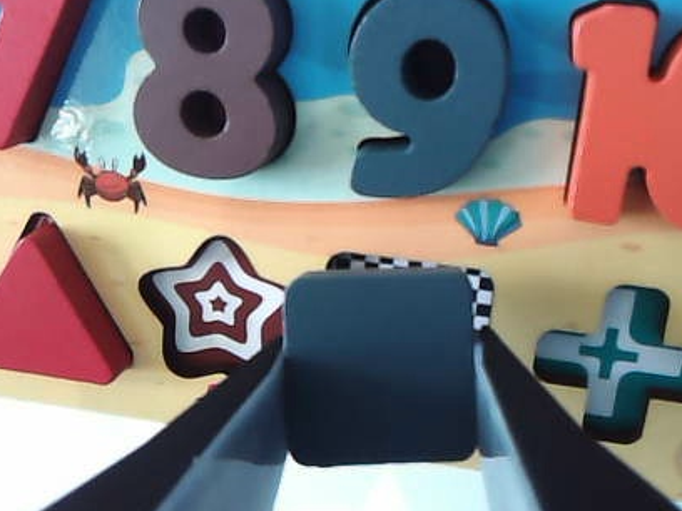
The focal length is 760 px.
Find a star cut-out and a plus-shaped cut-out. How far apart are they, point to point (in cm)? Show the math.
Star cut-out: pixel (214, 306), depth ≈ 15.7 cm
Plus-shaped cut-out: pixel (624, 363), depth ≈ 15.1 cm
Difference in the image plane ≈ 8.4 cm
Depth difference = 15.7 - 15.1 = 0.6 cm
Straight-line distance = √(difference in the image plane² + depth difference²) = √(8.4² + 0.6²) = 8.4 cm
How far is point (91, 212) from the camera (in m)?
0.150
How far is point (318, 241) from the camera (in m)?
0.146
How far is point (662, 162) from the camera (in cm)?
12.6
